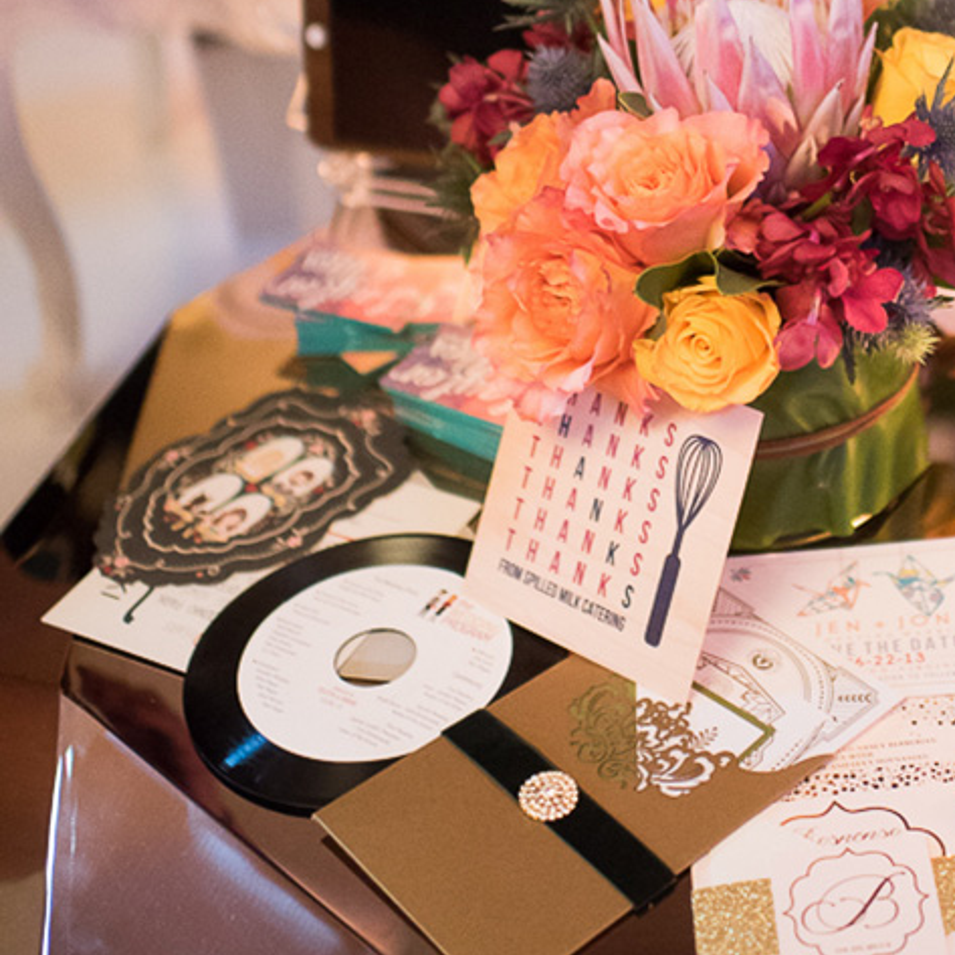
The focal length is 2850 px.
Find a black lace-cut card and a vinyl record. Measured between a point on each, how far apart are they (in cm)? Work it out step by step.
Black lace-cut card: at (251, 491), depth ≈ 141.5 cm
Vinyl record: at (348, 667), depth ≈ 128.8 cm
Difference in the image plane ≈ 9.1 cm
Depth difference = 141.5 - 128.8 = 12.7 cm
Total distance = √(difference in the image plane² + depth difference²) = √(9.1² + 12.7²) = 15.6 cm
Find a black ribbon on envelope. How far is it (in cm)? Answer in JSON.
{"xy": [564, 808], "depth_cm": 120.4}
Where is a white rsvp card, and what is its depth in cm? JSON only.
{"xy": [867, 893], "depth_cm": 116.3}
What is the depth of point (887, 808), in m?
1.199
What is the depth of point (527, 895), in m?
1.171
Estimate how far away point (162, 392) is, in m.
1.518
